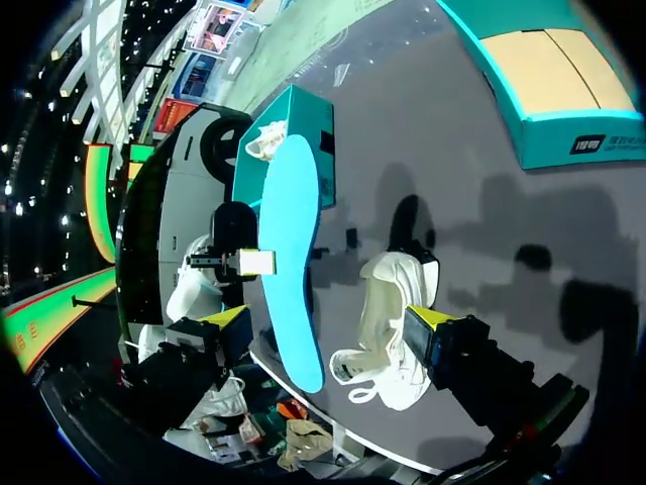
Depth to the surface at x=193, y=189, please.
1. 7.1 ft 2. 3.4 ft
1. 7.1 ft
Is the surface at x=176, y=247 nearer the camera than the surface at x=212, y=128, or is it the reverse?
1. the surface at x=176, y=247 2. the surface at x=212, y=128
1. the surface at x=176, y=247
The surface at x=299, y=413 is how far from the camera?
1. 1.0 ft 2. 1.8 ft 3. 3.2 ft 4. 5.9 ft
4. 5.9 ft
